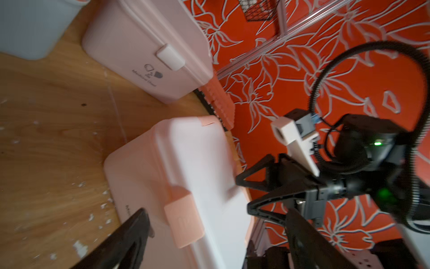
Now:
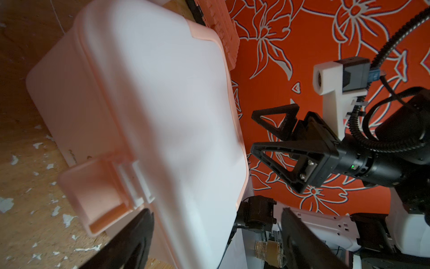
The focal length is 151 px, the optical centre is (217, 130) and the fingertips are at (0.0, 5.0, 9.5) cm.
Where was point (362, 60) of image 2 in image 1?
[305, 112]
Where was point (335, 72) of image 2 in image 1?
[290, 126]
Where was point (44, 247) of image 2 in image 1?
out of view
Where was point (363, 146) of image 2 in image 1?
[334, 172]
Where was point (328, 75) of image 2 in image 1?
[286, 130]
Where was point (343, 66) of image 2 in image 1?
[294, 120]
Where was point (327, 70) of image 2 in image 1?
[284, 127]
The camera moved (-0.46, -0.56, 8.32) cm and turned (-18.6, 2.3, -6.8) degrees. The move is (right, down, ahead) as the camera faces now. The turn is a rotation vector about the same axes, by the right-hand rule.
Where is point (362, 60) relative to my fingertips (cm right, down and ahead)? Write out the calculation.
In image 1: (305, 112)
Lens distortion: small
Corrected for the turn = (305, 112) rotated by (18.6, -2.3, 6.8) degrees = (309, 71)
Parallax in x = 309 − 362 = -53 px
Pixels from centre = 309 − 217 = 92 px
Depth = (focal length × move right − pixels from centre × move ahead) / parallax = (151 × (-0.46) − 92 × 8.32) / (-53) = (-69.46 − 765.44) / (-53) = -834.9 / (-53) = 15.8 cm
Right of the camera ≈ 15.3 cm
Down from the camera ≈ -6.8 cm
From the fingertips = (right, down, depth) − fingertips = (15.3, -6.8, 15.8) − (0.0, 5.0, 9.5) = (15.3, -11.8, 6.3) cm
Is that point where the fingertips would close? no
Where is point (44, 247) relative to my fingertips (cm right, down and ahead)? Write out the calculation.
In image 1: out of view, so can't triangulate
Depth by eye ≈ 14.7 cm
Right of the camera ≈ -17.0 cm
Down from the camera ≈ 10.7 cm
From the fingertips = (right, down, depth) − fingertips = (-17.0, 10.7, 14.7) − (0.0, 5.0, 9.5) = (-17.0, 5.7, 5.2) cm
Is that point where the fingertips would close? no
